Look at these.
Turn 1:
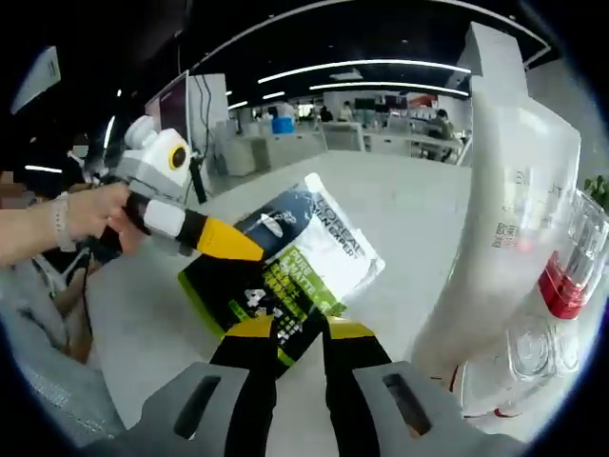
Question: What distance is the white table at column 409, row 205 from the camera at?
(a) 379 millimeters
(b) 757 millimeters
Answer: (a)

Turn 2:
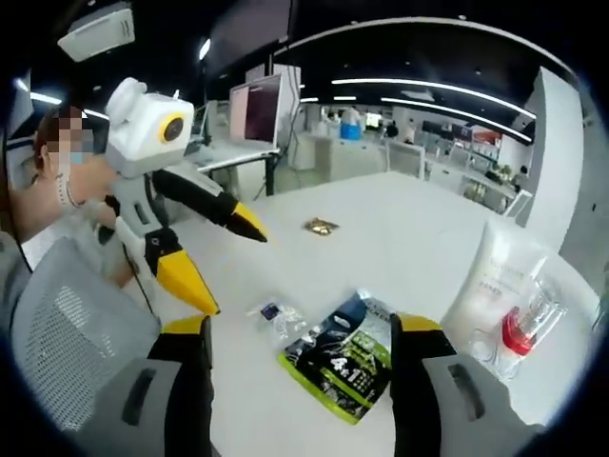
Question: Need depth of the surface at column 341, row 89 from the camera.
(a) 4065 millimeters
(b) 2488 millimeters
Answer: (a)

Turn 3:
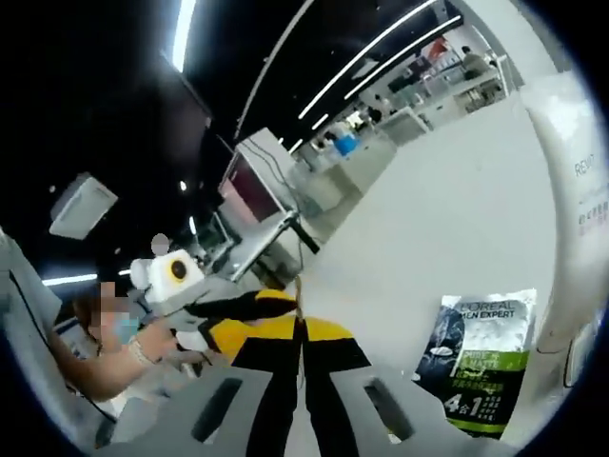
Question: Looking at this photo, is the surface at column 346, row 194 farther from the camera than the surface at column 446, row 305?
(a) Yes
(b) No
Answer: (a)

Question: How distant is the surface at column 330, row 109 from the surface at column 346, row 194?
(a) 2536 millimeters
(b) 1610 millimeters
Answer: (a)

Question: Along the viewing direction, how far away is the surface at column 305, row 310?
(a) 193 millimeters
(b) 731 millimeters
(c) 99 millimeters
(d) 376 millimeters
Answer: (d)

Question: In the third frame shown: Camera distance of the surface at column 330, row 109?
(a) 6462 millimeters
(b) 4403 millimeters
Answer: (b)

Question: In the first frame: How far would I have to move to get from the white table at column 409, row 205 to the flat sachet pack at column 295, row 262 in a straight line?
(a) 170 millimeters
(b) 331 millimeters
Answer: (b)

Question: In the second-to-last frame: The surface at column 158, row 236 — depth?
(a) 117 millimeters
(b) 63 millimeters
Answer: (a)

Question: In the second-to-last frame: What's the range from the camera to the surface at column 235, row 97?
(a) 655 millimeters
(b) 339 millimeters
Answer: (a)

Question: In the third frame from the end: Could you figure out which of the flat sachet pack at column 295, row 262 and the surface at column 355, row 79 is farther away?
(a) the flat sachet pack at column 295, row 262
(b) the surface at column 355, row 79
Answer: (b)

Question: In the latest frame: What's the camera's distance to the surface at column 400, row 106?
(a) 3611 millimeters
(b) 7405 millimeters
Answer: (a)

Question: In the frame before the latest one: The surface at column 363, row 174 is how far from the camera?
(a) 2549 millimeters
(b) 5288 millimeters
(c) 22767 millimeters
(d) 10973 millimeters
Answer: (a)

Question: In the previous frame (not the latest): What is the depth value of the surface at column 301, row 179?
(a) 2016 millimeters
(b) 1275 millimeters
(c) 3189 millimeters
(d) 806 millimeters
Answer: (c)

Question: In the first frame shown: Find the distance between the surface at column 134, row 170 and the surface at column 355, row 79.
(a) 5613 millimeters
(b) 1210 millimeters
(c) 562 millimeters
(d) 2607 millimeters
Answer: (a)

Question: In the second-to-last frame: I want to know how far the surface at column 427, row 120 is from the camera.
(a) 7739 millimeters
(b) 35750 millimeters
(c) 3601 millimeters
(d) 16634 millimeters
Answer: (c)

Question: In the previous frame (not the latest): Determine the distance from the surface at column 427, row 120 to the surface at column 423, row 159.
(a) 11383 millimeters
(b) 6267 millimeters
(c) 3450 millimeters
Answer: (c)

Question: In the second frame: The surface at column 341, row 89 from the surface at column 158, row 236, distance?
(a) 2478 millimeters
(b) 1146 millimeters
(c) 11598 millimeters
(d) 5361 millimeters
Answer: (d)

